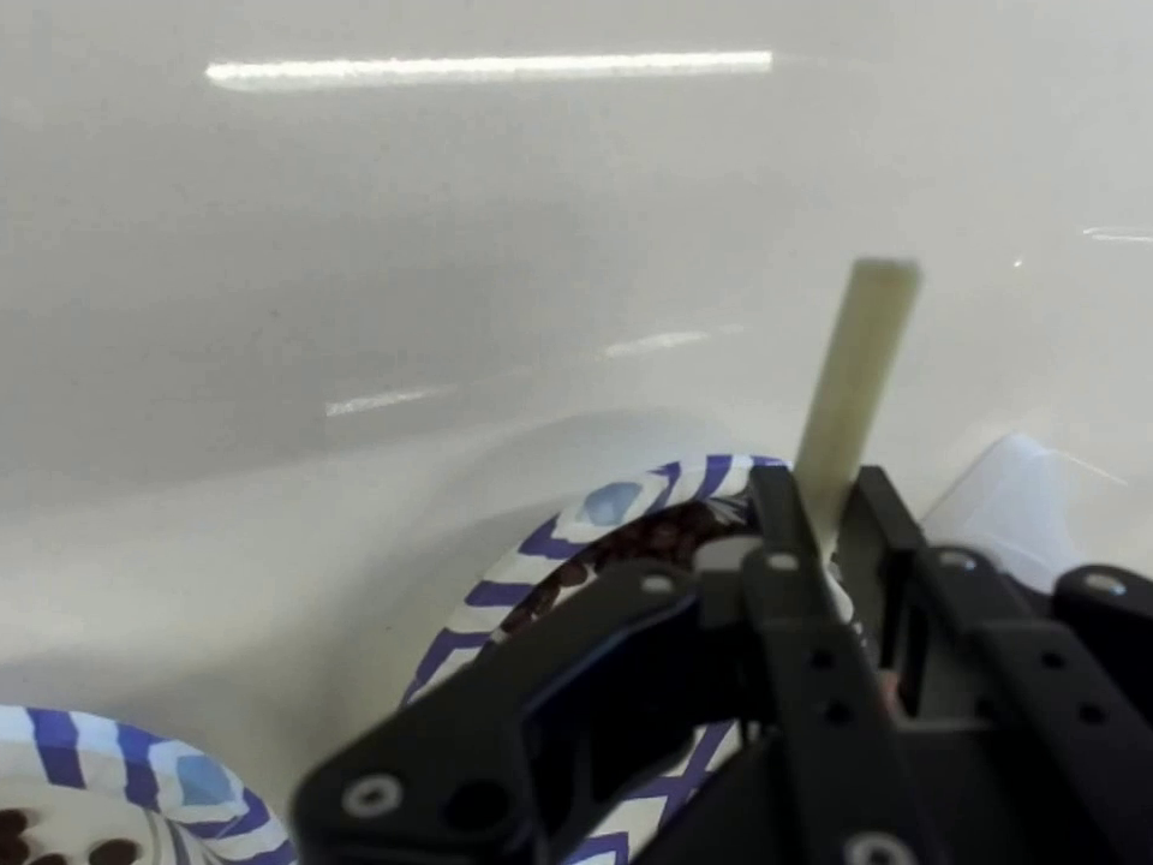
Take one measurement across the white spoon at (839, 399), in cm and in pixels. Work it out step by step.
Physical span ≈ 1.1 cm
Edge pixels: (814, 392), (877, 411)
Span in the image = √((877 - 814)² + (411 - 392)²) = 66 px
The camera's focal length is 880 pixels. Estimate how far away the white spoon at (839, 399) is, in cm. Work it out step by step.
Distance from the camera = focal length × physical span / span in the image = 880 × 1.1 / 66 = 14.7 cm
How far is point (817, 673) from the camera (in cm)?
9.5
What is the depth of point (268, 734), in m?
0.220
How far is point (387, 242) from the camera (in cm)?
18.5
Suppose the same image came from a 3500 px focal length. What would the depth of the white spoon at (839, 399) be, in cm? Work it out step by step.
Distance from the camera = focal length × physical span / span in the image = 3500 × 1.1 / 66 = 58.3 cm
